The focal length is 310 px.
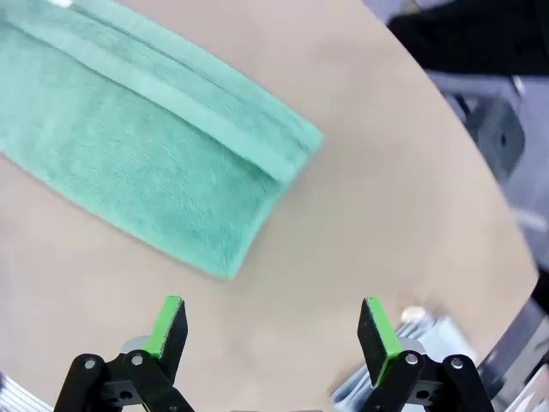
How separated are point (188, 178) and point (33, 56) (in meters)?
0.192

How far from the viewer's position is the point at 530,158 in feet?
4.676

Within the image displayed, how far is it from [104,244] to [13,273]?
0.398 feet

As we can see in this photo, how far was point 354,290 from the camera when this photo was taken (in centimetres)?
30.7

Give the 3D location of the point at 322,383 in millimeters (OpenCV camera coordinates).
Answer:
(57, 206, 332)

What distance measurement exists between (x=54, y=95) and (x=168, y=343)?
0.781ft

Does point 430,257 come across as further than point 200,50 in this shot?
Yes

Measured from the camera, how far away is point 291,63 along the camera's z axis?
0.243 metres

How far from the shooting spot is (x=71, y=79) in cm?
20.7

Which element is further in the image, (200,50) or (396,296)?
(396,296)

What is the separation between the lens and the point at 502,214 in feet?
1.108

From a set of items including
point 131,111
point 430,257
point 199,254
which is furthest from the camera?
point 430,257

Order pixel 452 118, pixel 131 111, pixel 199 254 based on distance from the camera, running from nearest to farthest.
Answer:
pixel 131 111 → pixel 199 254 → pixel 452 118

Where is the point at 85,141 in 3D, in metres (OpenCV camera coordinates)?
(-0.159, -0.059, 0.222)

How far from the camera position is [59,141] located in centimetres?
21.6

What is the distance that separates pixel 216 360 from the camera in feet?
0.966

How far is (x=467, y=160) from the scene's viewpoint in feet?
0.999

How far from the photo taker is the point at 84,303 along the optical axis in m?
0.253

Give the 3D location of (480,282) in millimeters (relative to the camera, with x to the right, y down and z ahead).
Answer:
(282, 98, 355)

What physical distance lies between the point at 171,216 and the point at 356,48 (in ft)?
0.728

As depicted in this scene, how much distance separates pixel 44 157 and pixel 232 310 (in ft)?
0.741

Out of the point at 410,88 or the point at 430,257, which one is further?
the point at 430,257

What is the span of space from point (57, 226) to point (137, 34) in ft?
0.593
